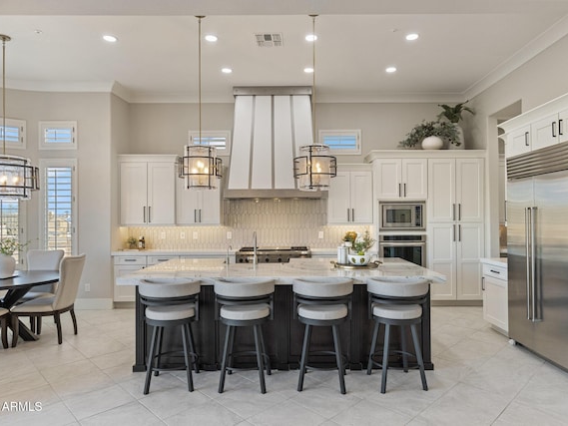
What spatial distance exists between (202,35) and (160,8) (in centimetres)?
158

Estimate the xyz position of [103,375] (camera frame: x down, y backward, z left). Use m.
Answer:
(1.56, -3.52, 1.73)

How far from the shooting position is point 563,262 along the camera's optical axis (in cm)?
341

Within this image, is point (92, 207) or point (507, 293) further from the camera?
point (92, 207)

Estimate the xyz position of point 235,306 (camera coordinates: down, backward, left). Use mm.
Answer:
(836, -3255, 435)

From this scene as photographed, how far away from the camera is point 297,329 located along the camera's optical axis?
3627mm

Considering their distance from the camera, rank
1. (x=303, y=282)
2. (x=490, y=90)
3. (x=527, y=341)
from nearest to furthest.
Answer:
(x=303, y=282) → (x=527, y=341) → (x=490, y=90)

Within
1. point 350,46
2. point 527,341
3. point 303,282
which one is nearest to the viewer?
point 303,282

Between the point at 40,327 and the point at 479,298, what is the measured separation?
6426 millimetres

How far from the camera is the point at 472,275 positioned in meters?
5.98

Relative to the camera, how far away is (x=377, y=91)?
21.1 ft

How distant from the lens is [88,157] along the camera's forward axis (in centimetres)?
603

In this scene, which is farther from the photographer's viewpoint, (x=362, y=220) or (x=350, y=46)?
(x=362, y=220)

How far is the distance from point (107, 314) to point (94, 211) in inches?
66.2

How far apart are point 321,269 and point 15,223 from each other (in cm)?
510

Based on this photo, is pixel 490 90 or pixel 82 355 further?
pixel 490 90

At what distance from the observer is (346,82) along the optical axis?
19.6 ft

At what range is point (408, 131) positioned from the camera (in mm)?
6657

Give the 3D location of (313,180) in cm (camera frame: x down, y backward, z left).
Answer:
(-35, -386, -32)

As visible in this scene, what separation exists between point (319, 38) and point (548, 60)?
9.35ft

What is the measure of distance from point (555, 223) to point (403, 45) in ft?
9.16

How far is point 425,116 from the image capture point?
663 centimetres

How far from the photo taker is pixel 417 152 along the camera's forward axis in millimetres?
6033
